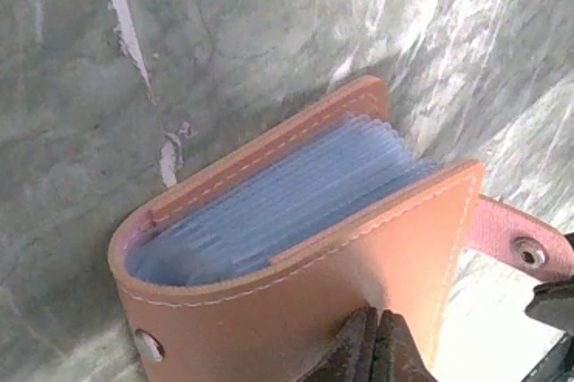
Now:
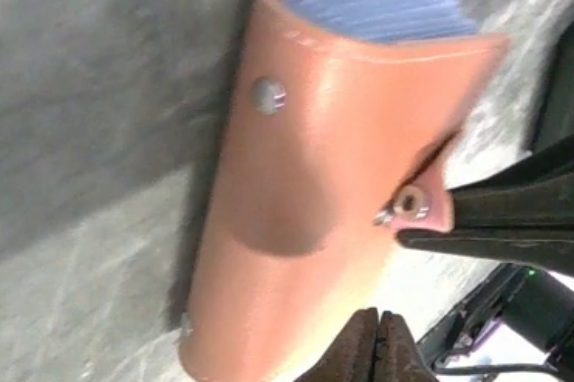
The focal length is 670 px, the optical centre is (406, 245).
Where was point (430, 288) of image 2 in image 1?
[522, 336]
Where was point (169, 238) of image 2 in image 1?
out of view
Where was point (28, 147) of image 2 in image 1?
out of view
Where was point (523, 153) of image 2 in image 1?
out of view
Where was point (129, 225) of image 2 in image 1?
out of view
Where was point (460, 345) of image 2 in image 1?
out of view
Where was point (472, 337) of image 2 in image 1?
out of view
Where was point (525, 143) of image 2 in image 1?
out of view
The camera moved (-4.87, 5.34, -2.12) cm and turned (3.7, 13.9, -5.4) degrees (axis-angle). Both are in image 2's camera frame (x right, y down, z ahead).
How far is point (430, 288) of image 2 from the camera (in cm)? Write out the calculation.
In image 1: (522, 336)
Lens distortion: small
Corrected for the turn = (522, 336) rotated by (-3.7, -13.9, 5.4) degrees = (348, 382)
Shift in y = 382 - 288 = 94 px
Pixels from centre = 382 - 245 = 137 px
Depth = (focal length * move down - pixels from centre * move ahead) / shift = (670 * 5.34 - 137 * (-2.12)) / 94 = (3577.8 - (-290.44)) / 94 = 3868.24 / 94 = 41.2 cm
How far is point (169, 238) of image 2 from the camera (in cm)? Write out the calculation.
In image 1: out of view, so can't triangulate
Depth ≈ 15.6 cm
